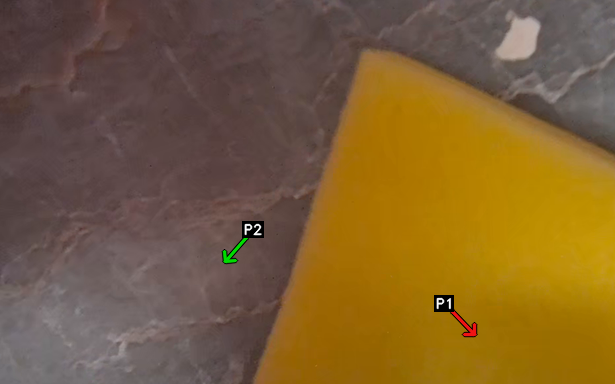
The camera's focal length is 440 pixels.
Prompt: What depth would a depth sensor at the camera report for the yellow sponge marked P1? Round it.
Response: ~0.07 metres

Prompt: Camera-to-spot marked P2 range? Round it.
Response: ~0.12 metres

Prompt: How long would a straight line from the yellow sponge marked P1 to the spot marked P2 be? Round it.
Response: ~0.07 metres

